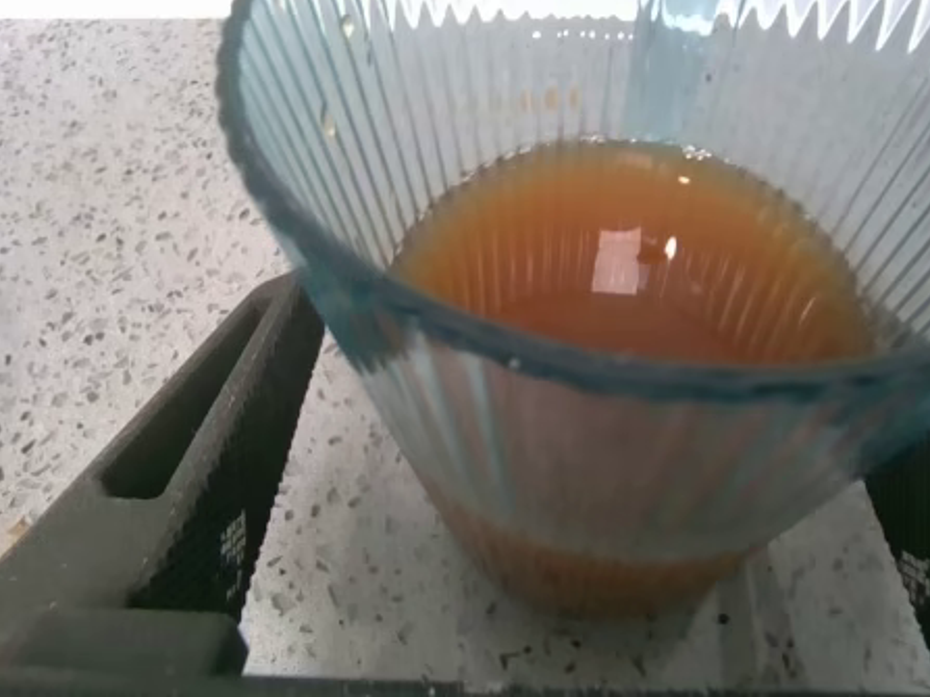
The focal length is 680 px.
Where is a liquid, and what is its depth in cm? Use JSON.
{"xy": [621, 248], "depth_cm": 12.6}
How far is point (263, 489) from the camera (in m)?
0.097
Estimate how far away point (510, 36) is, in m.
0.115
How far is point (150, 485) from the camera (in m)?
0.082
